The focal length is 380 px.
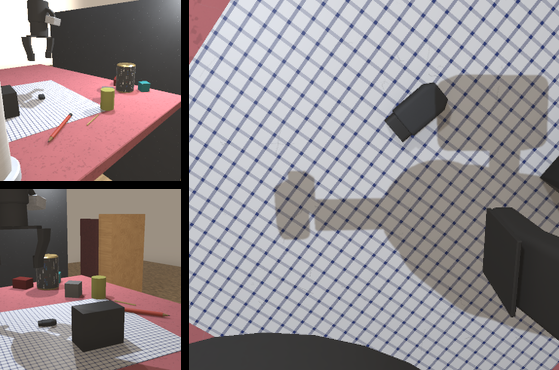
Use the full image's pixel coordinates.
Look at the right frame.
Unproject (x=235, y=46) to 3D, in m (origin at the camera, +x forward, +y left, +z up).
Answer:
(0.228, 0.086, 0.086)

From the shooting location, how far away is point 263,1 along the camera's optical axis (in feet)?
0.726

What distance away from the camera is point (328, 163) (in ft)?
0.847

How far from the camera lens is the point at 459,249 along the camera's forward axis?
28.8cm

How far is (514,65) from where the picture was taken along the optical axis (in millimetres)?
248

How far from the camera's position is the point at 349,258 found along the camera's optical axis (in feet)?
0.927

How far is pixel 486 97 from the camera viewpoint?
9.98 inches

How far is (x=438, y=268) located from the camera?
29.2 centimetres

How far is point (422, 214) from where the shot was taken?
0.277 meters

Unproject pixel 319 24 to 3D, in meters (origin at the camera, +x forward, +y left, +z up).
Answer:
(0.229, 0.034, 0.100)

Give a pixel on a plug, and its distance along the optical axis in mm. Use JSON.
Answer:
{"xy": [417, 111], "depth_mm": 241}
